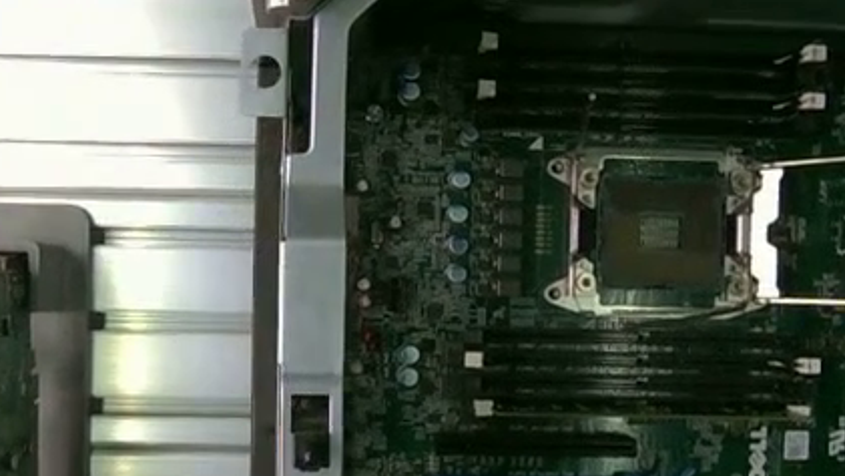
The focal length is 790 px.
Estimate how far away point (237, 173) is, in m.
0.368
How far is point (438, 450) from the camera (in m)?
0.350
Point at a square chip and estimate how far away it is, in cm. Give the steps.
Location: (659, 235)
Endpoints: (599, 228), (725, 228)
Span in the image = 725 - 599 = 126 px
Physical span ≈ 5.7 cm
Distance = focal length * physical span / span in the image = 790 * 5.7 / 126 = 35.7 cm
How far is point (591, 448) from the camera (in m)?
0.350
